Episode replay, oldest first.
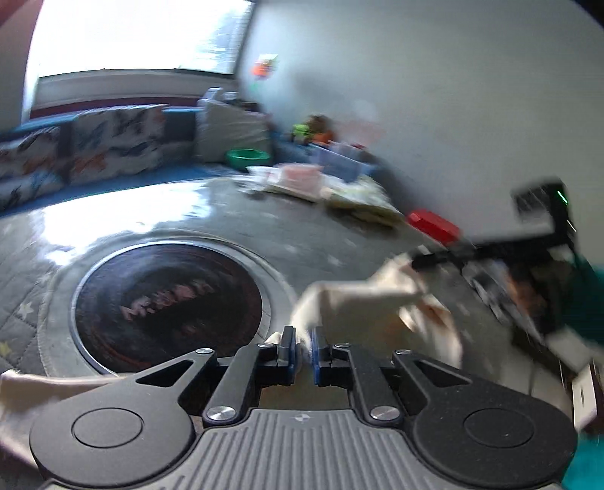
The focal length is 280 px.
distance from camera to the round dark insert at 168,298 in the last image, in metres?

0.29 m.

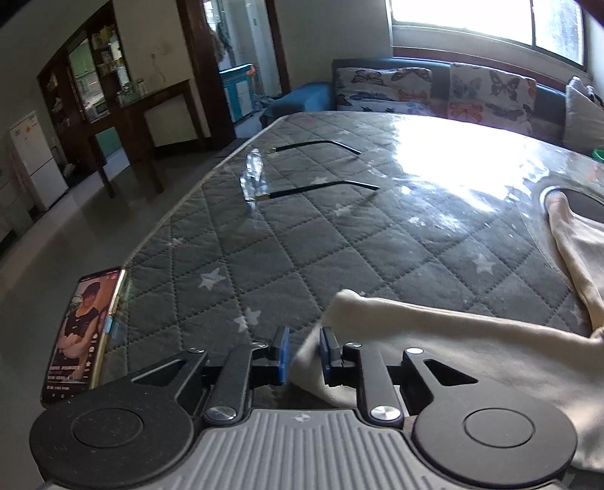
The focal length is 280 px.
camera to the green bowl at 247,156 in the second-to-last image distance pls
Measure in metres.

1.83 m.

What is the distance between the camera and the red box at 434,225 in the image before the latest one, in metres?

1.40 m.

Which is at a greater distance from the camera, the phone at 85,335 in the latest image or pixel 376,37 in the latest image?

Pixel 376,37 in the latest image.

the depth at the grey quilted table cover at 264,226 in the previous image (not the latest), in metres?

0.48 m.

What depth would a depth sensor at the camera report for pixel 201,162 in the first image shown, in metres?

1.74 m.

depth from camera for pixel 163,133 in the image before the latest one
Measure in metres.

1.57 m.

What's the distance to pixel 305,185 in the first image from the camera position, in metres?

0.63 m.

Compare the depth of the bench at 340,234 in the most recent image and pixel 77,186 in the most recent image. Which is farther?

Pixel 77,186 in the most recent image.

